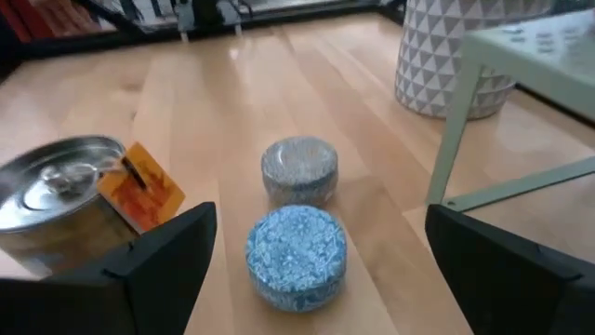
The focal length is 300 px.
Q: distance the spot at pixel 33,243 and the spot at pixel 490,157
(Unit: inches)
A: 13.9 inches
Q: How far is the spot at pixel 580,140 from where the picture was taken in inches?
A: 11.9 inches
Q: How far away from the viewer does the spot at pixel 174,299 sit in inches?
A: 3.1 inches
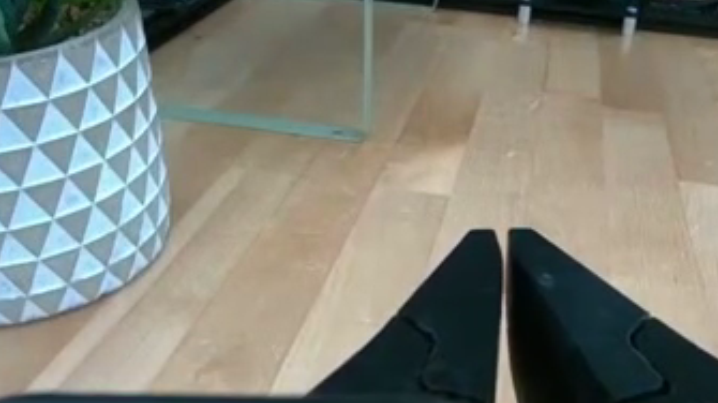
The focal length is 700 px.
Q: distance the spot at pixel 202,91 and the spot at pixel 178,369
(Unit: inches)
A: 11.3 inches
Q: How far is the spot at pixel 596,266 from where the picture was taken in inches?
A: 13.9 inches
Q: How far away from the viewer does the spot at pixel 298,67 sit in inches?
A: 22.7 inches
